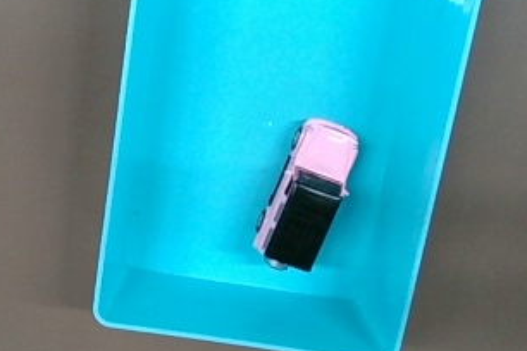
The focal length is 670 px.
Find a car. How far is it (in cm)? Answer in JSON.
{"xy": [309, 191], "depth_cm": 54.0}
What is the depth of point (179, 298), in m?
0.572
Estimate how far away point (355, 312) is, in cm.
59.3
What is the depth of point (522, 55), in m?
0.563
